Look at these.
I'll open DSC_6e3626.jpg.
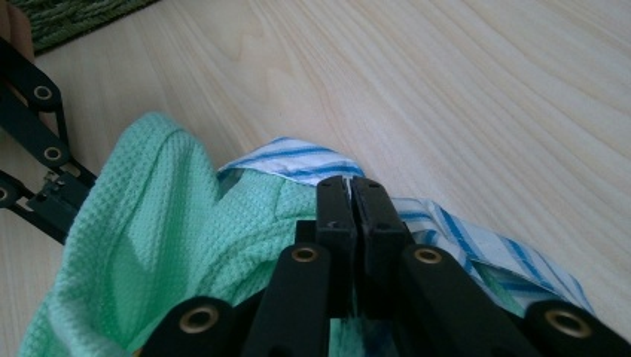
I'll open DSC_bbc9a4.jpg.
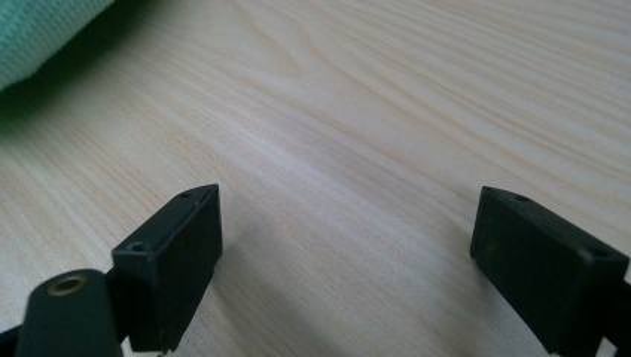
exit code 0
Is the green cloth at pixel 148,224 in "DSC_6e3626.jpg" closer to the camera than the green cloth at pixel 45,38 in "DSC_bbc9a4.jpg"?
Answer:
yes
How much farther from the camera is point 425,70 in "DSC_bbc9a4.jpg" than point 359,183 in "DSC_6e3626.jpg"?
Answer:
4.7 cm
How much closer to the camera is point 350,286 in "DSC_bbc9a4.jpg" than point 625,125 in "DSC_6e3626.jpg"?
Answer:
4.7 cm
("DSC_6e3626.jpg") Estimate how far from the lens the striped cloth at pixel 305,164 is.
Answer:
about 11.0 cm
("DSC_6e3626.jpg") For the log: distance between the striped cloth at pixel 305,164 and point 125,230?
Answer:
about 5.8 cm
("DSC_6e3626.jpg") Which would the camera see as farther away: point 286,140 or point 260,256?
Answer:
point 286,140
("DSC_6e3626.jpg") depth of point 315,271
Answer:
about 6.4 cm
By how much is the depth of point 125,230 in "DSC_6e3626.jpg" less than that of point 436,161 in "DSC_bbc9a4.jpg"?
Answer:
2.5 cm
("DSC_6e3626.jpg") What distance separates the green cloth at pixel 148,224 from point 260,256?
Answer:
about 3.5 cm
